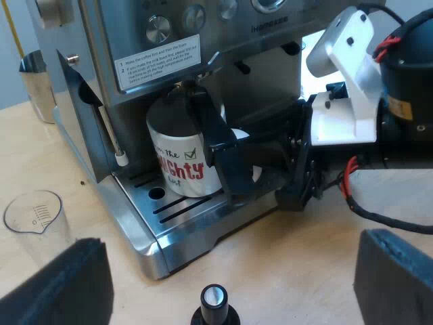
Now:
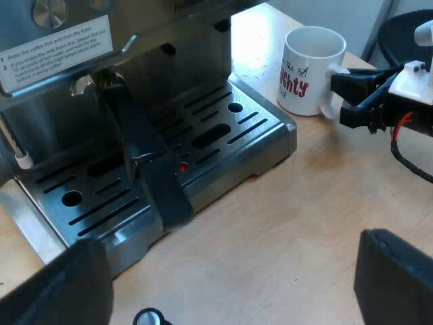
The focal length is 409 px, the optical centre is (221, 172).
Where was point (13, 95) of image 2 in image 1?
[126, 92]
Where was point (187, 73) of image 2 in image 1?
[260, 94]
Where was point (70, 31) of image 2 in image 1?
[171, 45]
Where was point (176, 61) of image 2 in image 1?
[250, 80]
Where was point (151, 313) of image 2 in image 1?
[216, 289]
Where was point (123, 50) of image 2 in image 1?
[208, 63]
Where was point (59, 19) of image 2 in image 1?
[165, 35]
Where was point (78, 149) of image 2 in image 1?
hidden
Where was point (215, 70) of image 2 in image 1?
[283, 93]
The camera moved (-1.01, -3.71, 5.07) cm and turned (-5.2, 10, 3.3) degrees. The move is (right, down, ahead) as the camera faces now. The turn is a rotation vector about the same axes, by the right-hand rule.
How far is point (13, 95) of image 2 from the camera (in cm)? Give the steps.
In image 1: (126, 92)
Lens distortion: small
Corrected for the turn = (126, 92) rotated by (5.2, -10, -3.3) degrees = (37, 55)
Shift in y = 55 - 95 = -40 px
Pixels from centre = 55 - 172 = -117 px
Depth = (focal length × move down - pixels from centre × move ahead) / shift = (409 × (-3.71) - (-117) × 5.07) / (-40) = (-1517.39 - (-593.19)) / (-40) = -924.2 / (-40) = 23.1 cm
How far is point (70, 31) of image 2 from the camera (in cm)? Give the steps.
In image 1: (171, 45)
Lens distortion: small
Corrected for the turn = (171, 45) rotated by (5.2, -10, -3.3) degrees = (84, 2)
Shift in y = 2 - 31 = -29 px
Pixels from centre = 2 - 172 = -170 px
Depth = (focal length × move down - pixels from centre × move ahead) / shift = (409 × (-3.71) - (-170) × 5.07) / (-29) = (-1517.39 - (-861.9)) / (-29) = -655.49 / (-29) = 22.6 cm
